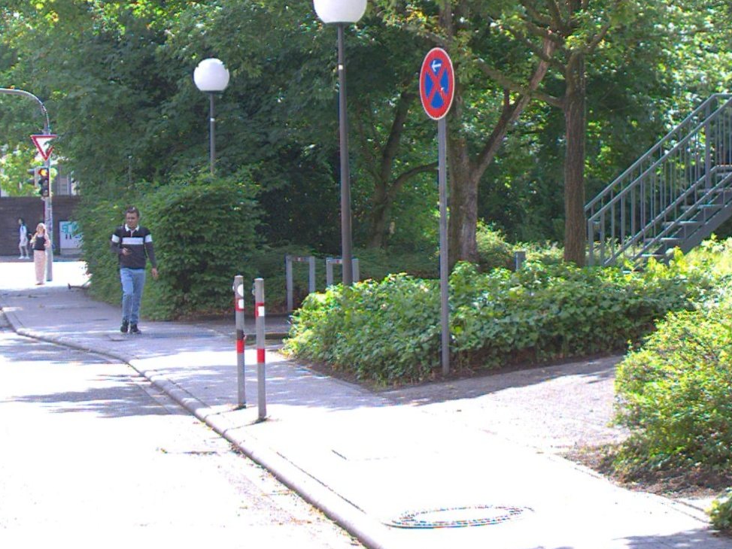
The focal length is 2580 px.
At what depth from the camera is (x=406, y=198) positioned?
4308cm

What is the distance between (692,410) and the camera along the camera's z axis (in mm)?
13641

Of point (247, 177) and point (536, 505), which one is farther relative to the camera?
point (247, 177)

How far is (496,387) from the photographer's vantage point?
21103 millimetres

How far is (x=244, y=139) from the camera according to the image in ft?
144

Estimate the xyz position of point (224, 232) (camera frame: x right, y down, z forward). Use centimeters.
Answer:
(-209, -62, 3821)

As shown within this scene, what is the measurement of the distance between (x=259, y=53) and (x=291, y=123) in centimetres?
861

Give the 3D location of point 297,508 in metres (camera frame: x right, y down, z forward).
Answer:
(-0.36, 1.25, 13.80)

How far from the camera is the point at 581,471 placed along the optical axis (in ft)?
47.5

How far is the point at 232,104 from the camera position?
44810 mm

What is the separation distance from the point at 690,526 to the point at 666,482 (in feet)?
5.11

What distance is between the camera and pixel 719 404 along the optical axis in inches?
526

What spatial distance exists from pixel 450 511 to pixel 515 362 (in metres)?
8.86

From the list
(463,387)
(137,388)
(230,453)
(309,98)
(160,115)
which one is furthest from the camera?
(160,115)

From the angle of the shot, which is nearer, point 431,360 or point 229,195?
point 431,360

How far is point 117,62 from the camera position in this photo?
46056 millimetres

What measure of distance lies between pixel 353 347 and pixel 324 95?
1515 cm

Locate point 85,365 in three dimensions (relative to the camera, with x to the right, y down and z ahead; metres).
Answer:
(-3.05, 0.97, 27.91)

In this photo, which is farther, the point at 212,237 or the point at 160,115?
the point at 160,115

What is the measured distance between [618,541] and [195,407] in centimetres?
1017

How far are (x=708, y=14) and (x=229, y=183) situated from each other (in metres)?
7.64

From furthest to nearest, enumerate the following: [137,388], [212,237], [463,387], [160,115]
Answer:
1. [160,115]
2. [212,237]
3. [137,388]
4. [463,387]

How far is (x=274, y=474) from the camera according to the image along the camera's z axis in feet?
51.6
